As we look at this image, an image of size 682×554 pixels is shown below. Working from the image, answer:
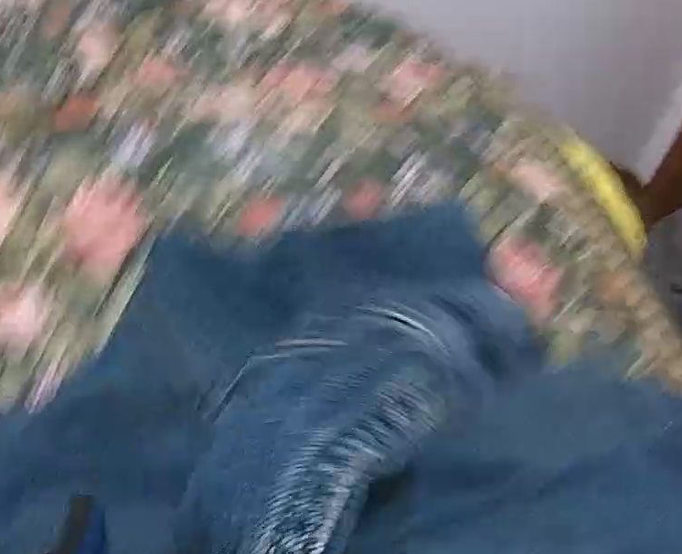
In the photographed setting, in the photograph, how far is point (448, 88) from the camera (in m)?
0.530

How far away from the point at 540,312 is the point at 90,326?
0.266 metres

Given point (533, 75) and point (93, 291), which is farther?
point (533, 75)

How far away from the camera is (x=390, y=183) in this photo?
0.349 metres

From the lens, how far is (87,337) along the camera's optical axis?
265mm

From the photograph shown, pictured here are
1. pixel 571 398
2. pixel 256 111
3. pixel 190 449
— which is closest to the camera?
pixel 190 449

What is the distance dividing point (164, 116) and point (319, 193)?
0.401 ft

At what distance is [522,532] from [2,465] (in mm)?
217

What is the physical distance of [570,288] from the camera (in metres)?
0.365

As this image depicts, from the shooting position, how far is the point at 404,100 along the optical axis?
462 millimetres

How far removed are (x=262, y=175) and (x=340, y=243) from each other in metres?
0.083

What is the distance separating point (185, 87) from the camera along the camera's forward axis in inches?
18.88

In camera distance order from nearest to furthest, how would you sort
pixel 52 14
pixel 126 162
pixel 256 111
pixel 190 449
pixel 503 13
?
pixel 190 449 → pixel 126 162 → pixel 256 111 → pixel 52 14 → pixel 503 13

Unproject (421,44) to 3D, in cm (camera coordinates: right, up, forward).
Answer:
(10.5, 26.7, 60.8)

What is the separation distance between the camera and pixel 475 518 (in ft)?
0.674

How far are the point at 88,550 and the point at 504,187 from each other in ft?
1.280

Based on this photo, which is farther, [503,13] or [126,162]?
[503,13]

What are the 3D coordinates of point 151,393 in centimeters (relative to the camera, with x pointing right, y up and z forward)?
(-8.1, -5.0, 22.7)

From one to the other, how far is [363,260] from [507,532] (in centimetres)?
14.0

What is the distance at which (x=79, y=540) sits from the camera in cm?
8.3

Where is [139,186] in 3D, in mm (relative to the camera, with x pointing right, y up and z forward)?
(-113, 55, 307)

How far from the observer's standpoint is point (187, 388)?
9.08 inches

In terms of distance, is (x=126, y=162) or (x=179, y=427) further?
(x=126, y=162)
